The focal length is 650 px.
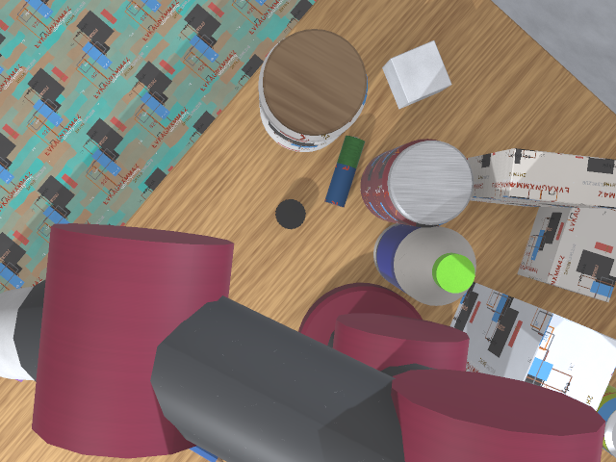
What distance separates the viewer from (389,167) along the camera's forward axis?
1.749ft

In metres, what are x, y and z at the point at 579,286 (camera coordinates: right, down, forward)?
(0.255, 0.052, 0.612)

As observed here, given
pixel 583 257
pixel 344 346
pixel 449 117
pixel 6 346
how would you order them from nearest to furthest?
pixel 6 346, pixel 344 346, pixel 583 257, pixel 449 117

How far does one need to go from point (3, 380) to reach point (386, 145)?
45.9cm

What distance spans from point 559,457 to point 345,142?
0.421m

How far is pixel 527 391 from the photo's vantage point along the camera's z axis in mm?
344

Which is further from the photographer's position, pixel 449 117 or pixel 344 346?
pixel 449 117

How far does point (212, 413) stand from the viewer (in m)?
0.317

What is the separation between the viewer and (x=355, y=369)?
33.1 cm

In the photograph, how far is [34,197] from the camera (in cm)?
136.5

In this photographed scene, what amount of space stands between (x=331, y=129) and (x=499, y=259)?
0.270 metres

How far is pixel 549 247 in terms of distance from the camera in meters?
0.627

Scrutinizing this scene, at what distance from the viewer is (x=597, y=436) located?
0.950ft

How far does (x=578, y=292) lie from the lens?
2.007 feet

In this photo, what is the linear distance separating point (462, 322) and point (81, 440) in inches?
16.64

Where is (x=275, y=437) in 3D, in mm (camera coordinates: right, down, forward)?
(-15, 99, 310)

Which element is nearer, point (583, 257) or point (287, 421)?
point (287, 421)
